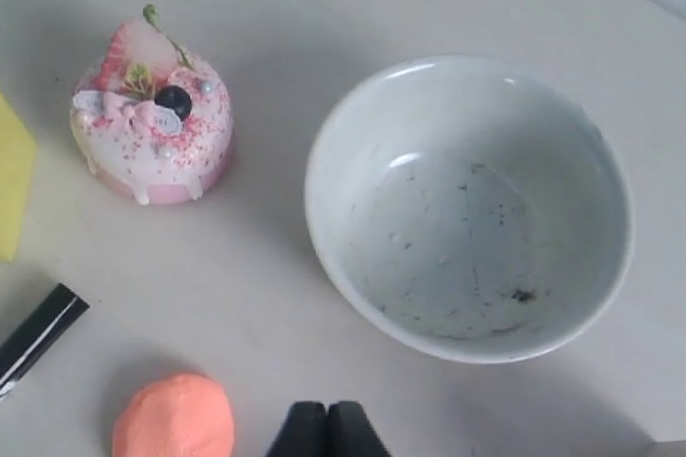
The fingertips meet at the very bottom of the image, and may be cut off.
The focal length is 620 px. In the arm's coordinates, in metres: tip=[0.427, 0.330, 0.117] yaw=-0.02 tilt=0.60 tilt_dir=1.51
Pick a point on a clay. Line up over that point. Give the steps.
Clay: at (174, 432)
Spot straight below the gripper: (306, 439)
Gap right in the picture: about -0.053 m
Gap up in the picture: about 0.002 m
Picture right, in the arm's axes = (cos(yaw), sin(yaw)) = (cos(-0.02), sin(-0.02)) = (1.000, -0.020)
Picture up, in the arm's axes = (-sin(yaw), cos(yaw)) = (0.020, 1.000)
Move = gap right * picture right + gap up * picture up = -0.053 * (1.000, -0.020) + 0.002 * (0.020, 1.000) = (-0.053, 0.003) m
Target = tip + move = (0.427, 0.330) + (-0.053, 0.003) = (0.374, 0.333) m
Length of the move = sqrt((-0.053)^2 + 0.003^2) = 0.053 m
Already lined up (within 0.02 m)? 0.053 >= 0.02, so no
